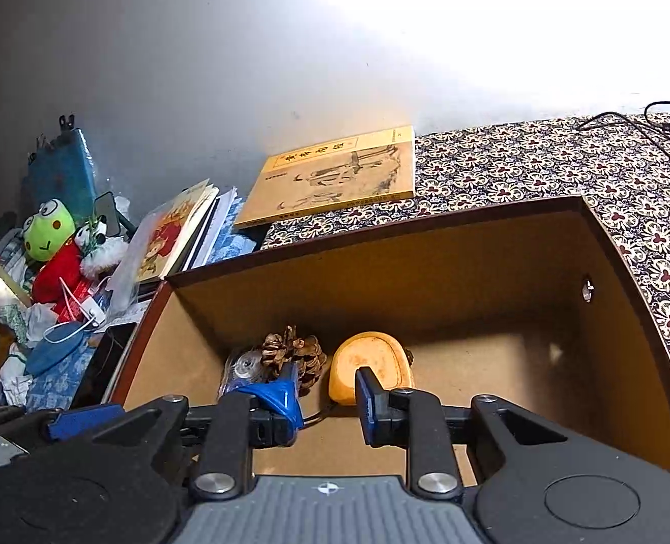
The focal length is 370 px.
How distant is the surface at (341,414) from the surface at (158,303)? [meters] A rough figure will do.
0.16

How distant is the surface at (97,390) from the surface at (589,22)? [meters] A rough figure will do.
0.81

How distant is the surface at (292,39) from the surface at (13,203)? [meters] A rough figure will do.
0.91

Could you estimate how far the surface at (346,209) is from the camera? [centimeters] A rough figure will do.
46

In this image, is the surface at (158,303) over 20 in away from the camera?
no

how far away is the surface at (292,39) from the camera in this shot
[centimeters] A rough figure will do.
47

